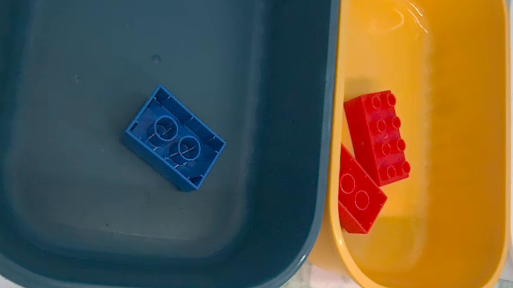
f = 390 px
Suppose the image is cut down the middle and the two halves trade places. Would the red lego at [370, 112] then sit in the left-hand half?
Yes
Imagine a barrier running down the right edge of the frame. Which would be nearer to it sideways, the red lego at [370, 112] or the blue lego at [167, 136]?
The red lego
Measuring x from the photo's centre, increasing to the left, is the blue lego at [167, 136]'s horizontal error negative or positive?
Positive
